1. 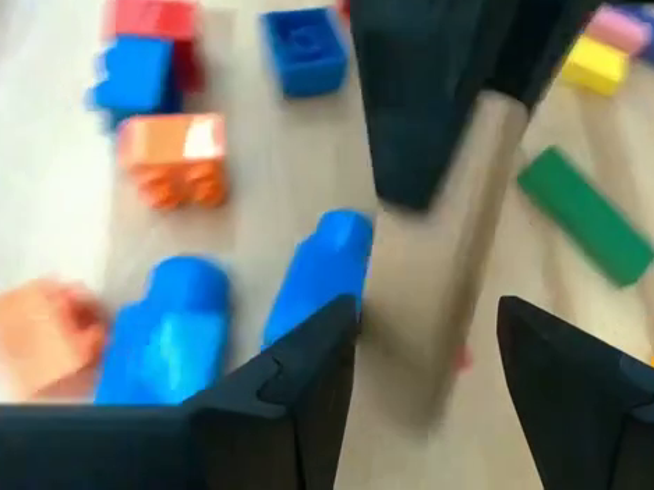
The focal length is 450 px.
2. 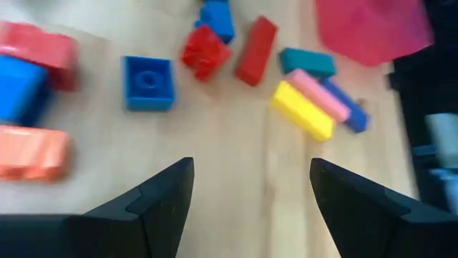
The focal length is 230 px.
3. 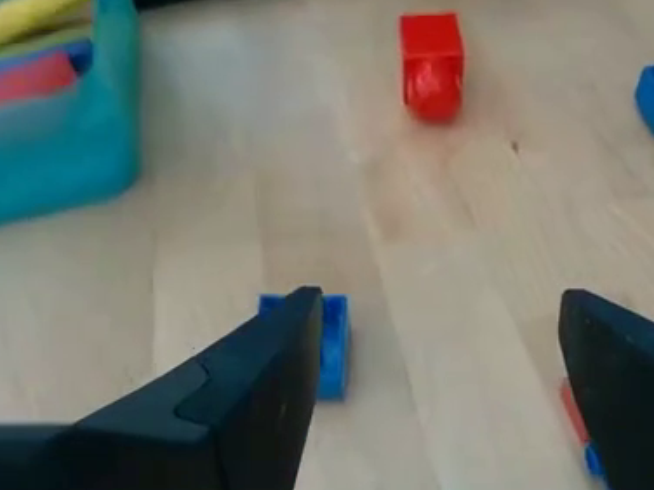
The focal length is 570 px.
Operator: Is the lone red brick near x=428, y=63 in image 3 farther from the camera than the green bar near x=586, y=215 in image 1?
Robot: Yes
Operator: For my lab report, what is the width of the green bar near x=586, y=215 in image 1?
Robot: 2.6 cm
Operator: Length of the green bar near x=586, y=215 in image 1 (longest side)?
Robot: 7.4 cm
